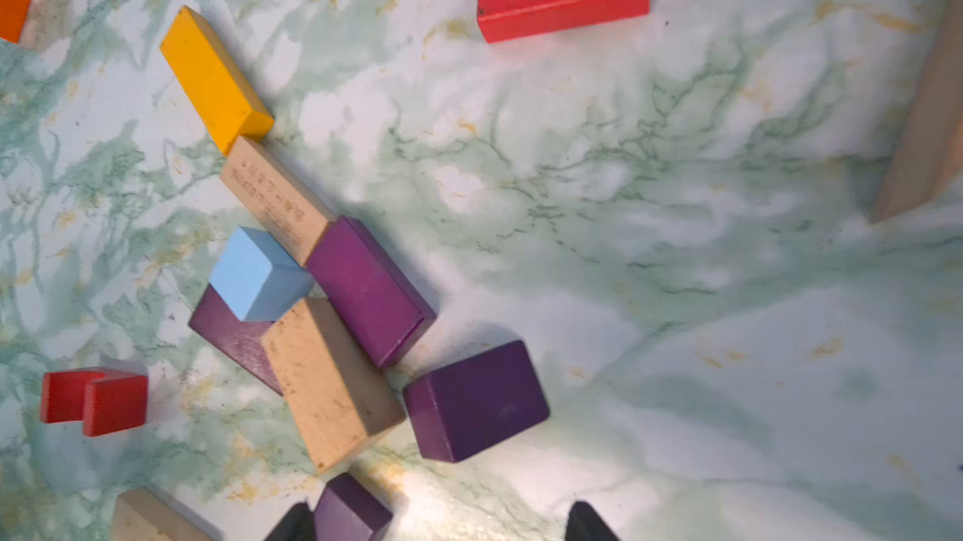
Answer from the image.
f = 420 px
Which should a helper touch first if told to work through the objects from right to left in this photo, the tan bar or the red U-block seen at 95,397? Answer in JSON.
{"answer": "the tan bar"}
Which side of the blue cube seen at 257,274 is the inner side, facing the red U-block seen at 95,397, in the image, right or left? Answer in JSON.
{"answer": "left"}
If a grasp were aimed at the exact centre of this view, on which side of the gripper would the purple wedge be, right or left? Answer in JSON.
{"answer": "left"}
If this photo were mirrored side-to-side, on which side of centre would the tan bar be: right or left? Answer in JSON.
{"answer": "right"}
